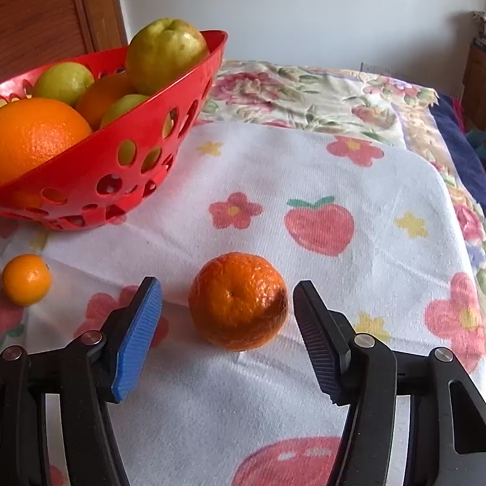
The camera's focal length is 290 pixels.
**Swinging the camera right or left would put the red perforated basket near <123, 161> farther from the centre of view. Which is it?**
right

**Suppose a caption reads 'the larger tangerine near <237, 300> appears on the right side of the small mandarin near <27, 280>'. Is the caption correct?**
yes

